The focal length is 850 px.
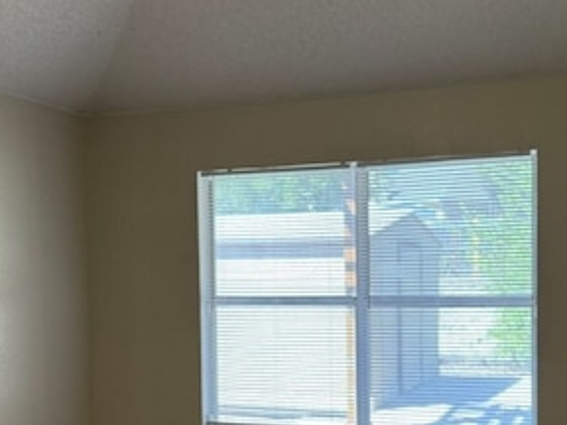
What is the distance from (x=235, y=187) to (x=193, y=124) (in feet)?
1.33

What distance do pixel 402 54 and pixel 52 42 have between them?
161 cm

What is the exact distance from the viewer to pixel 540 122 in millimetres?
4073

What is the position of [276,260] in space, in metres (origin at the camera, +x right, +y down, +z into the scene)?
(-0.04, 0.26, 4.57)

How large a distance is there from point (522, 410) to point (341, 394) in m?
0.93

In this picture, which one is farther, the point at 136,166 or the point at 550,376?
the point at 136,166

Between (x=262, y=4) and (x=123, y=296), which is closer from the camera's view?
(x=262, y=4)

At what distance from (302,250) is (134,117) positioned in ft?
3.96

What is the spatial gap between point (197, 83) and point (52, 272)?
1255mm

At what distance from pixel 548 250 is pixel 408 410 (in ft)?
3.49

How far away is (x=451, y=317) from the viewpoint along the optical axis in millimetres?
4218

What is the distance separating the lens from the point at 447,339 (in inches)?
166

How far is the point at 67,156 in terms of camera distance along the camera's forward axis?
15.5 ft

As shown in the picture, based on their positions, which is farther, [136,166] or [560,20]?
[136,166]

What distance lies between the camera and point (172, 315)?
4659 mm

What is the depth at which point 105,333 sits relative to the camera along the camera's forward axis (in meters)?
4.78

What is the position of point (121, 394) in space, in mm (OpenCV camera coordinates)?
(-922, 1033, 4740)

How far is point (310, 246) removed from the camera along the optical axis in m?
4.51

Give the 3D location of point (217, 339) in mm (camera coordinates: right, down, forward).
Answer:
(-366, 705, 4669)

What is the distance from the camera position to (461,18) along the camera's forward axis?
3.84m

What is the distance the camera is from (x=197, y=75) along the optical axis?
14.5 feet
